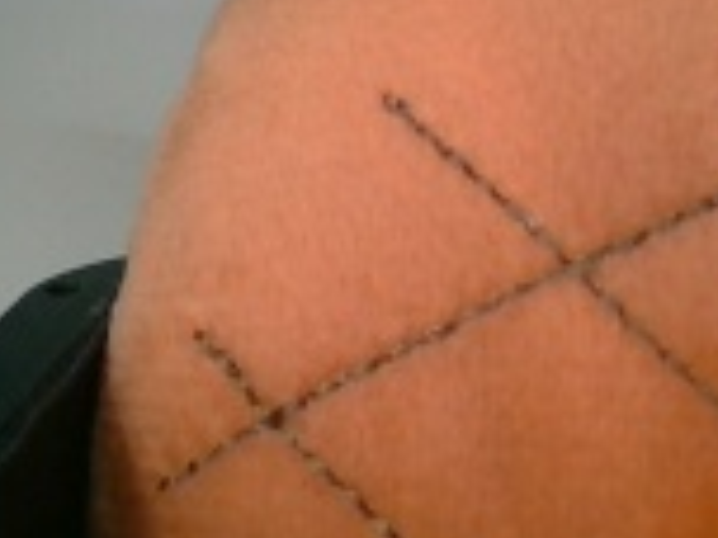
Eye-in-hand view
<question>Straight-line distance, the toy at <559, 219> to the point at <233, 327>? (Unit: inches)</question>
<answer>0.8 in</answer>
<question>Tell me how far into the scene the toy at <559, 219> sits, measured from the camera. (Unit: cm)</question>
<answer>6.3 cm</answer>
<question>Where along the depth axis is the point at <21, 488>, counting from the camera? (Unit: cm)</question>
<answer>7.0 cm</answer>
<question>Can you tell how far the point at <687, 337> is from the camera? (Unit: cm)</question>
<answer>6.2 cm</answer>
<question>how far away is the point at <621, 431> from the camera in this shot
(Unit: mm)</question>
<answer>62 mm</answer>
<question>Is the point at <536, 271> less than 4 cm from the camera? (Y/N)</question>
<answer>N</answer>
